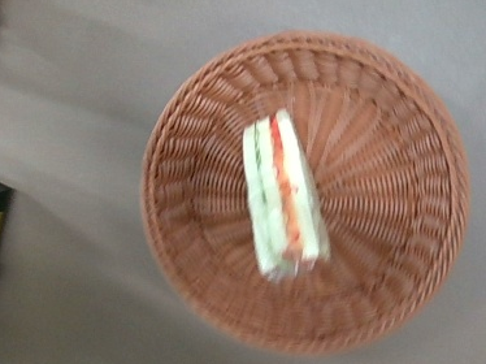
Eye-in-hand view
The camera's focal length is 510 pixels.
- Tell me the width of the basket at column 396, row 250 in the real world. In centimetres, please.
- 28.8cm
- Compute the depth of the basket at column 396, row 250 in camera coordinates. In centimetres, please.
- 49.1cm
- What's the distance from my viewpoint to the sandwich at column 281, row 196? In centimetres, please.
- 41.3cm
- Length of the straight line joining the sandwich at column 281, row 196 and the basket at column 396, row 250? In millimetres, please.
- 146mm
